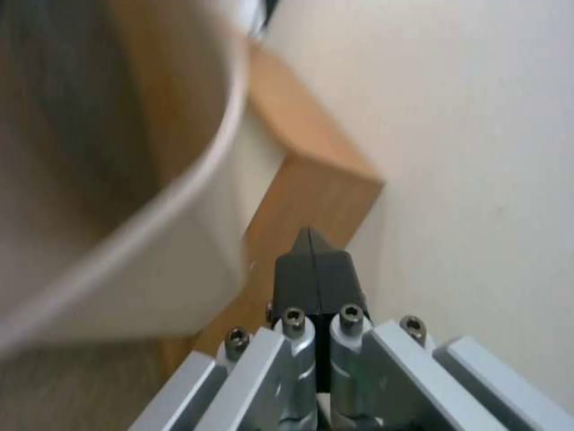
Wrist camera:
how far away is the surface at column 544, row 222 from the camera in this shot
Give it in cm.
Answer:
45.2 centimetres
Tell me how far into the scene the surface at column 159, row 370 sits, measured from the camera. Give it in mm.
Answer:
532 millimetres
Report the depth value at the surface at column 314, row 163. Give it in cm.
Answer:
38.3 centimetres
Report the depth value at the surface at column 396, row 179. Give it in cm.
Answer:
59.3 centimetres
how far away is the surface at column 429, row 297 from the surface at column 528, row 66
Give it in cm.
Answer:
33.3 centimetres
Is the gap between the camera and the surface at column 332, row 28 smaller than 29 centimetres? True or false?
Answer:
false
